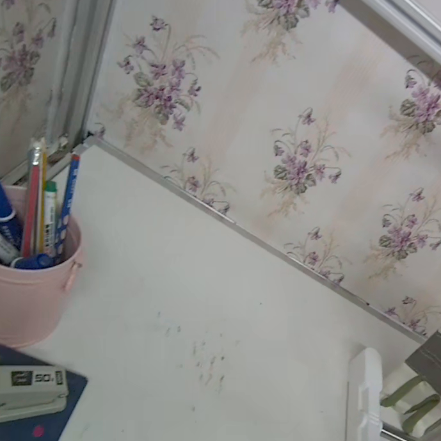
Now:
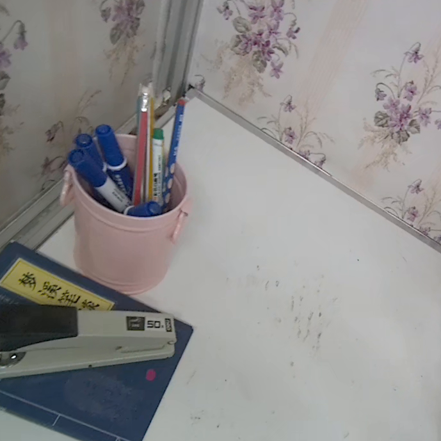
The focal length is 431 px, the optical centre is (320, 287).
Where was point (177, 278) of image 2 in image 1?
[70, 328]
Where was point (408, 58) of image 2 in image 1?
[301, 120]
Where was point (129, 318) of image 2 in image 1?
[14, 373]
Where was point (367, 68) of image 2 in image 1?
[265, 127]
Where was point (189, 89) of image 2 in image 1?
[88, 136]
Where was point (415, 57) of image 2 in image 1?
[308, 120]
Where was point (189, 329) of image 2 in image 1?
[82, 381]
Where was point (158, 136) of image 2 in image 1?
[51, 188]
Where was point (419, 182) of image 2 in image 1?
[317, 229]
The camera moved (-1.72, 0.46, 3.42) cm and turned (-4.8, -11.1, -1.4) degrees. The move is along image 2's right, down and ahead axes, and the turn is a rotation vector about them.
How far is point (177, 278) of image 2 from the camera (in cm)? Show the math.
Same point in image 1: (70, 328)
Lens distortion: small
Corrected for the turn = (70, 328) rotated by (4.8, 11.1, 1.4) degrees = (172, 285)
Shift in y = 285 − 278 = 7 px, too small to triangulate
Depth ≈ 47.4 cm
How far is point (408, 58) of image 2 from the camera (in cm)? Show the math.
Same point in image 1: (301, 120)
Lens distortion: small, but non-square pixels can throw off triangulation
Depth ≈ 58.4 cm
